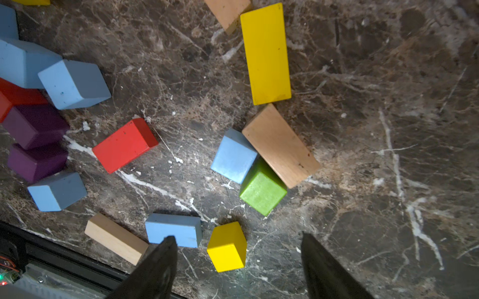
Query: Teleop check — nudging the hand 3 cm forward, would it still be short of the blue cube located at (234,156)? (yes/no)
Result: yes
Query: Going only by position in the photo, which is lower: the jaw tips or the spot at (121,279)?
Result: The spot at (121,279) is lower in the photo.
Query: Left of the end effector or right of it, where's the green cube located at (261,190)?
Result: Right, I think.
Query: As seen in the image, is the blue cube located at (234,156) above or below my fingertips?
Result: In the image, the blue cube located at (234,156) is above the fingertips.
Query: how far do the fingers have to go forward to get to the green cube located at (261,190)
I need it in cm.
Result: That'd be 4.8 cm.
